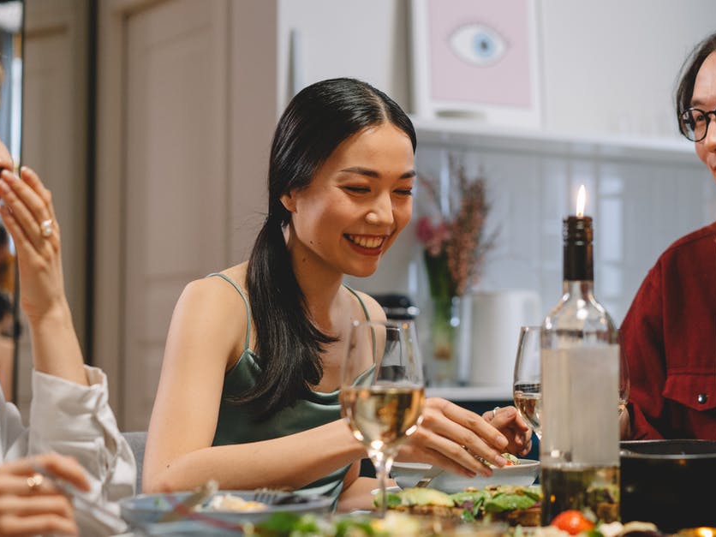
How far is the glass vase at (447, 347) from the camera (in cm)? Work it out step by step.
Edge pixels: (445, 297), (442, 386)
True span: about 31.3 cm
Span in pixels = sqrt((445 - 442)^2 + (386 - 297)^2) = 89 px
Focal length: about 1010 px
Depth = focal length * true span / span in pixels = 1010 * 31.3 / 89 = 355.2 cm
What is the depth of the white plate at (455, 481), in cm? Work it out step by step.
Edge pixels: (393, 479), (538, 476)
True span: about 18.7 cm
Span in pixels = sqrt((538 - 393)^2 + (479 - 476)^2) = 145 px
Depth = focal length * true span / span in pixels = 1010 * 18.7 / 145 = 130.3 cm
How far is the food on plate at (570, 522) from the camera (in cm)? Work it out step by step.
Edge pixels: (557, 515), (592, 531)
True span: about 3.4 cm
Span in pixels = sqrt((592 - 557)^2 + (531 - 515)^2) = 38 px
Depth = focal length * true span / span in pixels = 1010 * 3.4 / 38 = 90.4 cm
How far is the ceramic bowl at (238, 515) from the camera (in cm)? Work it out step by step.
Edge pixels: (120, 511), (328, 511)
True span: about 17.4 cm
Span in pixels = 328 - 120 = 208 px
Depth = focal length * true span / span in pixels = 1010 * 17.4 / 208 = 84.5 cm
